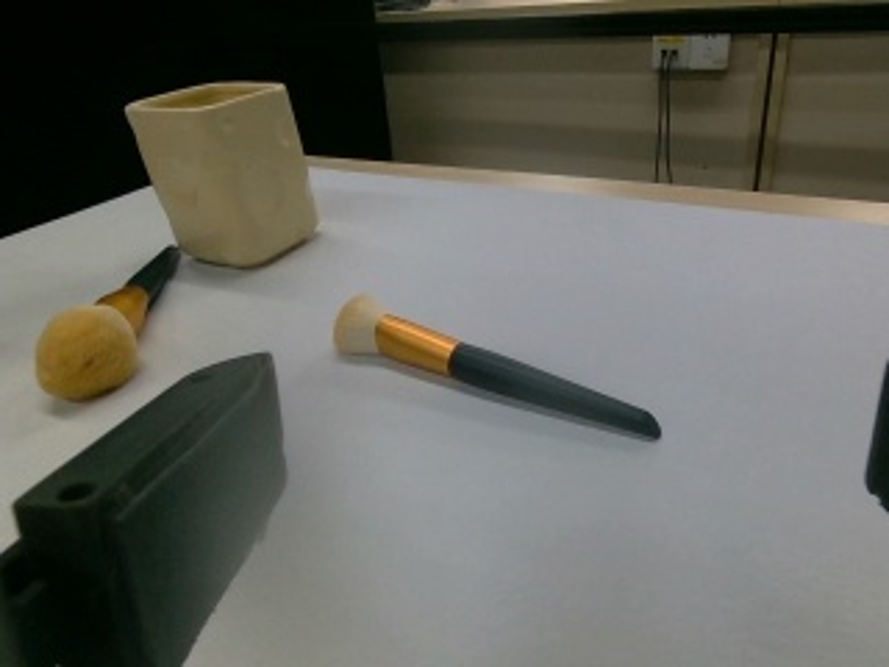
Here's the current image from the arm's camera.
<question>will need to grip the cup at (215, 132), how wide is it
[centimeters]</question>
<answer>around 9.7 cm</answer>
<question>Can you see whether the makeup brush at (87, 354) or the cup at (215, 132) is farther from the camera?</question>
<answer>the cup</answer>
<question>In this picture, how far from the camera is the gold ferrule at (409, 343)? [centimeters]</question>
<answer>around 29.1 cm</answer>
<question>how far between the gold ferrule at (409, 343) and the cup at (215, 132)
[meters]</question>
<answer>around 0.197 m</answer>
